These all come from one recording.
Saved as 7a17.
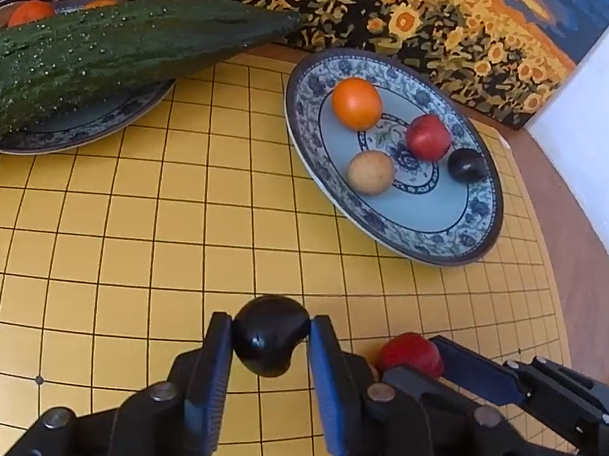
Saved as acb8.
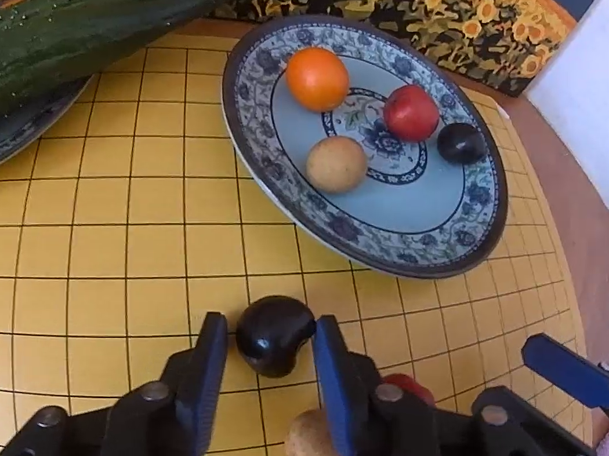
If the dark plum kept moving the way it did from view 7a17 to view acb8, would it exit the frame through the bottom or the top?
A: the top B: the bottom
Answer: A: the top
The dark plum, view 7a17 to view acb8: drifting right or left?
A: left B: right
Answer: B: right
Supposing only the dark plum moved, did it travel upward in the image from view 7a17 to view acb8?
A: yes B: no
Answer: A: yes
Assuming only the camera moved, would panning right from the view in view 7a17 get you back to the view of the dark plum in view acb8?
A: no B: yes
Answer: A: no
